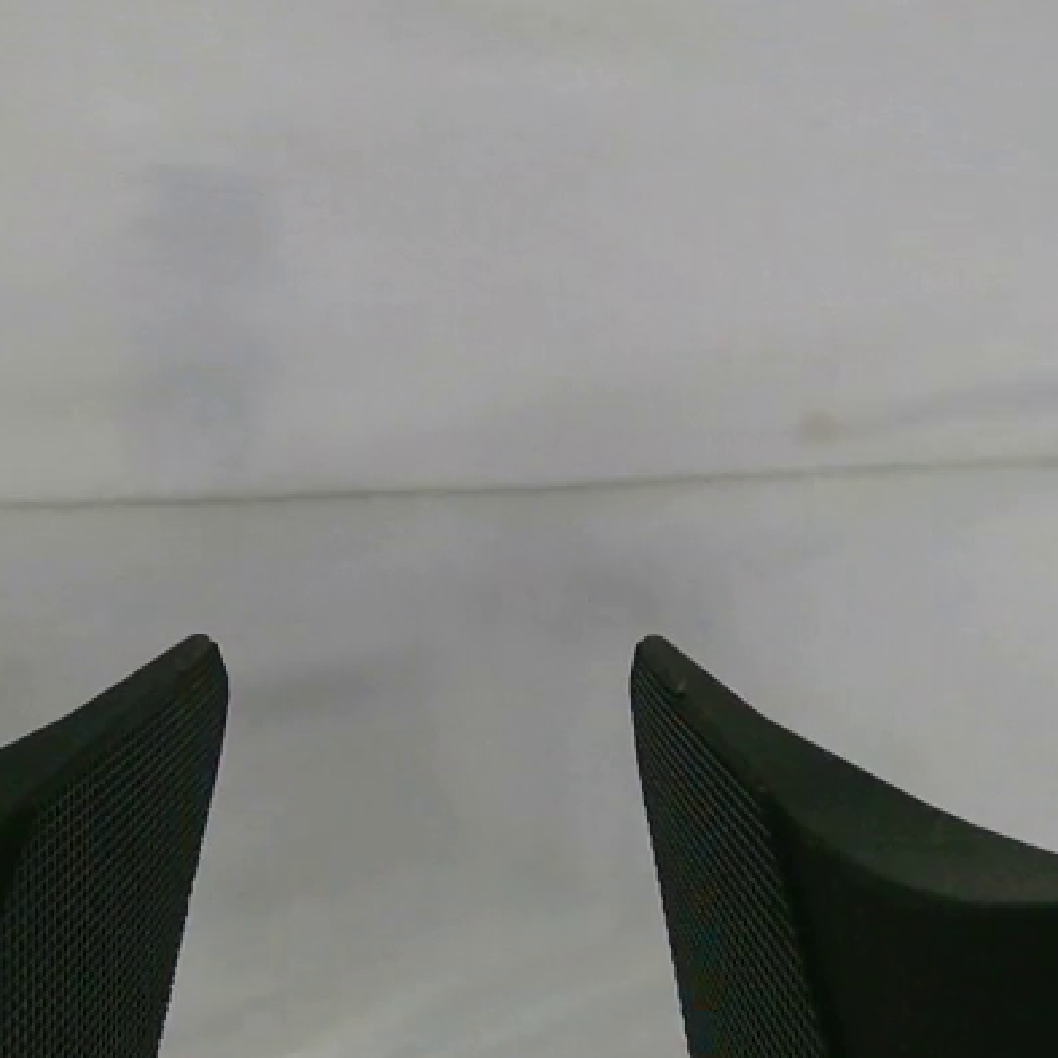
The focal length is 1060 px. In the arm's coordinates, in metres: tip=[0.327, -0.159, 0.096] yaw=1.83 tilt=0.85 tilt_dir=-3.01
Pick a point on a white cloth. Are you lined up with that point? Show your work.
White cloth: pixel (44, 200)
Where the gripper would land if it went straight down: (388, 605)
Offset right in the image ≈ -0.069 m
Offset up in the image ≈ 0.082 m
Image right, in the arm's axes = (cos(yaw), sin(yaw)) = (cos(1.83), sin(1.83)) = (-0.256, 0.967)
Image up, in the arm's axes = (-sin(yaw), cos(yaw)) = (-0.967, -0.256)
Move = offset right × image right + offset up × image up = -0.069 × (-0.256, 0.967) + 0.082 × (-0.967, -0.256) = (-0.062, -0.088) m
New position = tip + move = (0.327, -0.159) + (-0.062, -0.088) = (0.265, -0.247) m
Distance to move = √((-0.062)² + (-0.088)²) = 0.108 m
Lined up (within 0.02 m)? 0.108 ≥ 0.02, so no
